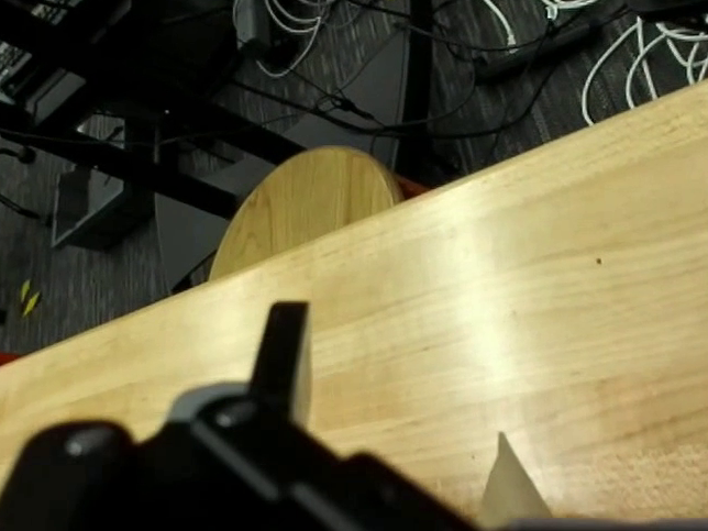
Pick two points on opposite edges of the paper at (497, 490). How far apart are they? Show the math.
Actual size ≈ 1.5 cm
Endpoints: (480, 501), (527, 474)
Size in pixels = √((527 − 480)² + (501 − 474)²) = 54 px
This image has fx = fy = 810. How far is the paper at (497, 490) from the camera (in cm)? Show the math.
Distance = focal length × actual size / size in pixels = 810 × 1.5 / 54 = 22.5 cm
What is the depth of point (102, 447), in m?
0.104
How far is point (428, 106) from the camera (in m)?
1.603
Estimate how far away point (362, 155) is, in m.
0.898
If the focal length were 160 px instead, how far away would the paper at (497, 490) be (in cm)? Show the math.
Distance = focal length × actual size / size in pixels = 160 × 1.5 / 54 = 4.4 cm
